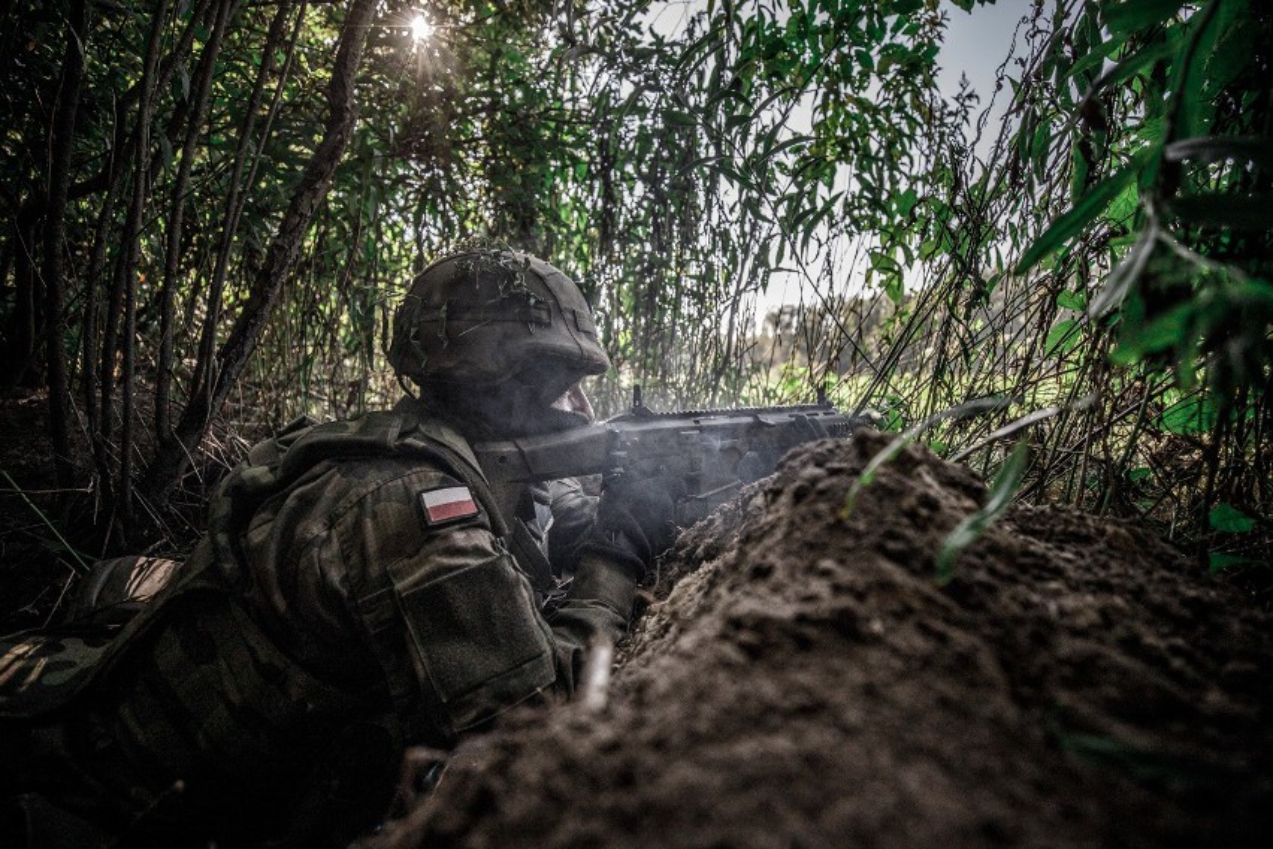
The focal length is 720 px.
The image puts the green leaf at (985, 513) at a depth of 363 millimetres.
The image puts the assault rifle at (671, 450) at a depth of 1073 millimetres.
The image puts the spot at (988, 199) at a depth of 884 millimetres.
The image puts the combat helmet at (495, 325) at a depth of 983 millimetres.
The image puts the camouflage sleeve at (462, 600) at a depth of 762 millimetres.
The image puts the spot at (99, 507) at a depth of 1085 millimetres.
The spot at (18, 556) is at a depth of 1079 millimetres.
